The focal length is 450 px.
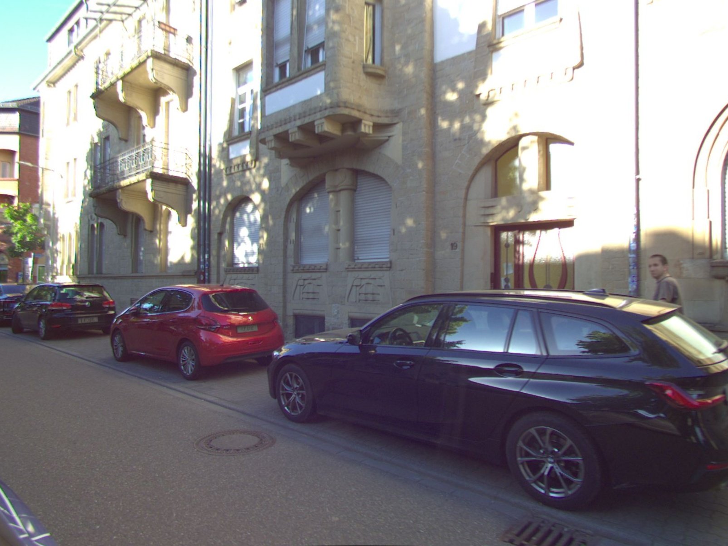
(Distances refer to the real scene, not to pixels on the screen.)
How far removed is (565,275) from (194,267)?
1038 centimetres

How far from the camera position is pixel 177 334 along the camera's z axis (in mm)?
7221

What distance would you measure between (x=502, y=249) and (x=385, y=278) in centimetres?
227

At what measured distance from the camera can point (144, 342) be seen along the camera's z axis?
802 centimetres

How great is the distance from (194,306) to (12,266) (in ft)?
125

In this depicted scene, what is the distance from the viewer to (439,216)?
27.3ft

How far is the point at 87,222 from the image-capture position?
1964 centimetres

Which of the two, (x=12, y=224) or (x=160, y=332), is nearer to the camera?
(x=160, y=332)

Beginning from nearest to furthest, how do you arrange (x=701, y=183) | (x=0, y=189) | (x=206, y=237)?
(x=701, y=183) < (x=206, y=237) < (x=0, y=189)

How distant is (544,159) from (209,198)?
9825mm

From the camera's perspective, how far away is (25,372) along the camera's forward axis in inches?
301

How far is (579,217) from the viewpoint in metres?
6.92

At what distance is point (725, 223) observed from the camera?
5.73 m

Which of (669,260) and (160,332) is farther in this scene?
(160,332)

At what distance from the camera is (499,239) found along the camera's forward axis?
26.3 feet

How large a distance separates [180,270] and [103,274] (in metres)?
7.09

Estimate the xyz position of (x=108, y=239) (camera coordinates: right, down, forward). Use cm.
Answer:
(-1020, -129, 1812)

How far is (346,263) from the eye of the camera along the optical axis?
9581 mm

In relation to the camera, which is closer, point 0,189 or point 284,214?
point 284,214

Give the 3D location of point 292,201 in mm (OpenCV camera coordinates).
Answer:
(-1690, -1649, 10757)

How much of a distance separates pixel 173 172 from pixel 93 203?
468 centimetres

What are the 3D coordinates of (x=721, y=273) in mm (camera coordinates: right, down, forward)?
(4400, 2, 5580)

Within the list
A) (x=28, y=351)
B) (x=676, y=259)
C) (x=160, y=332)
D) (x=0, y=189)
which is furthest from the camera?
(x=0, y=189)
